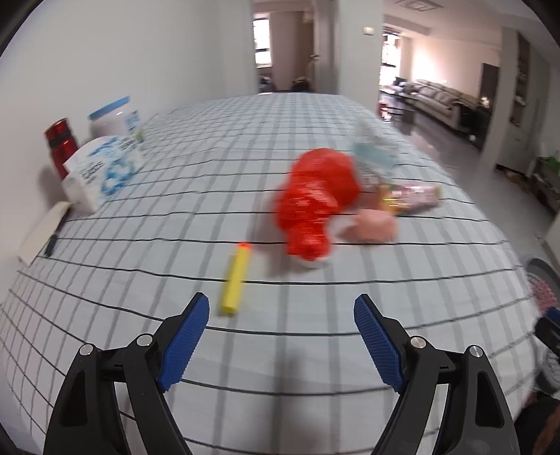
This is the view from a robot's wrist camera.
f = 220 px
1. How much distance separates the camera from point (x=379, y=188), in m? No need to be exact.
0.23 m
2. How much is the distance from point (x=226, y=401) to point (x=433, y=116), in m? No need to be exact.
5.77 m
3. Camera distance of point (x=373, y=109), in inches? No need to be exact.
75 in
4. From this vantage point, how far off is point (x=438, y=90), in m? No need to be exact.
3.55 m
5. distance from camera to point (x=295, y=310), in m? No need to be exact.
0.17 m
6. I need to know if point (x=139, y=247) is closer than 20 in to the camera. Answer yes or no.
Yes
